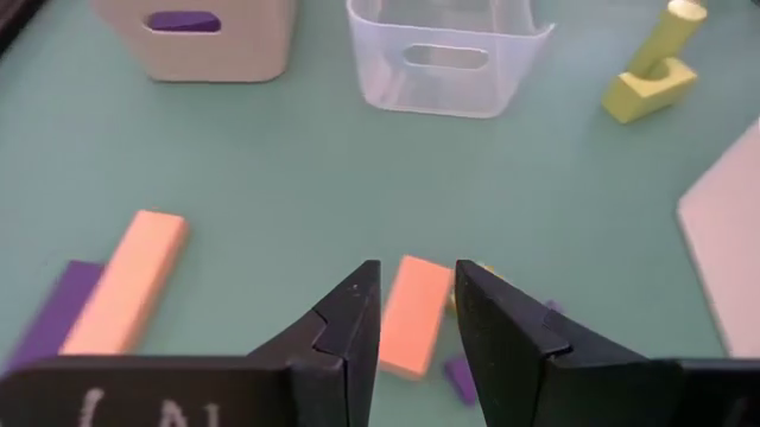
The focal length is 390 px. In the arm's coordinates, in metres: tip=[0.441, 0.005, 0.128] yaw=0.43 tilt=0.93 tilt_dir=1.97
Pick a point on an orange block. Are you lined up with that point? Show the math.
Orange block: pixel (413, 311)
Where the gripper would land if lowered straight down: (396, 361)
Error right in the image ~ 0.009 m
Error up in the image ~ 0.025 m
Image right, in the arm's axes = (cos(yaw), sin(yaw)) = (cos(0.43), sin(0.43)) = (0.909, 0.417)
Image up, in the arm's axes = (-sin(yaw), cos(yaw)) = (-0.417, 0.909)
Move = error right * image right + error up * image up = 0.009 * (0.909, 0.417) + 0.025 * (-0.417, 0.909) = (-0.002, 0.026) m
New position = tip + move = (0.441, 0.005) + (-0.002, 0.026) = (0.439, 0.031) m
Length of the move = sqrt((-0.002)**2 + 0.026**2) = 0.026 m
Lined up (within 0.02 m)? 0.026 >= 0.02, so no
